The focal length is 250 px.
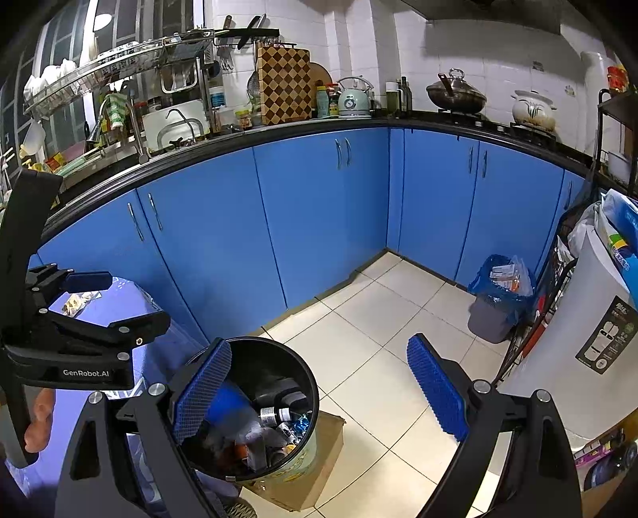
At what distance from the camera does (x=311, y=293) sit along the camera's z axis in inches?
43.52

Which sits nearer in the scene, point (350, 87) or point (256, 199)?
point (256, 199)

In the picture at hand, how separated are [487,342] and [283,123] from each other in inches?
54.41

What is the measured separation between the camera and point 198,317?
0.767 m

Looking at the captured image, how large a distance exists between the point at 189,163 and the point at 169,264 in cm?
29.7

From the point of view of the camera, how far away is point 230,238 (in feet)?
2.421

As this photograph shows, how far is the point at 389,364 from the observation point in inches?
32.76

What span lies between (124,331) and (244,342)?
0.823 ft

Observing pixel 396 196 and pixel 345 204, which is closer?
pixel 345 204

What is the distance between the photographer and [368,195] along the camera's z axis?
3.558 feet

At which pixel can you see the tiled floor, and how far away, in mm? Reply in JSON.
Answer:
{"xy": [379, 318], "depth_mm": 1023}

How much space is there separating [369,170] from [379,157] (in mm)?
90

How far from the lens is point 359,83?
43.01 inches

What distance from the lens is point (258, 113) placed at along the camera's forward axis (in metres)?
0.983

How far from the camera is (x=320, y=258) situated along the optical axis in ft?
3.450

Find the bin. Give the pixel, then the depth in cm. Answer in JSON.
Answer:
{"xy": [306, 382], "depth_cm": 29.9}

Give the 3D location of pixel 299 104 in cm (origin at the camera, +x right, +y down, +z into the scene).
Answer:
(-10.2, -85.7, 105.0)

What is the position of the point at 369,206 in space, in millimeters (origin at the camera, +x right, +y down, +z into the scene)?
(243, -304, 1127)

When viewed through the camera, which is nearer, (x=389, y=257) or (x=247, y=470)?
(x=247, y=470)
